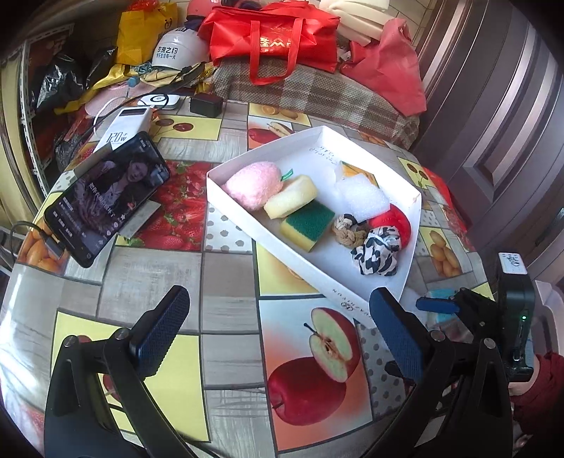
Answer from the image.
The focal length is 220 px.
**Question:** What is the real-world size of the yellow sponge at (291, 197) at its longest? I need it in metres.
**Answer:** Approx. 0.058m

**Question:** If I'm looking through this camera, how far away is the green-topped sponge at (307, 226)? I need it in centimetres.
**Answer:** Approx. 23.1cm

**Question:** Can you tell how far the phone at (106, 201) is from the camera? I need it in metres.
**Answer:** Approx. 0.165m

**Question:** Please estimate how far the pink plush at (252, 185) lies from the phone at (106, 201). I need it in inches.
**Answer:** Approx. 6.2in

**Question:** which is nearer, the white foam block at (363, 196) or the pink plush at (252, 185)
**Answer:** The pink plush

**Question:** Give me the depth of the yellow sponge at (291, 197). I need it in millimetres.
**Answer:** Approx. 216mm

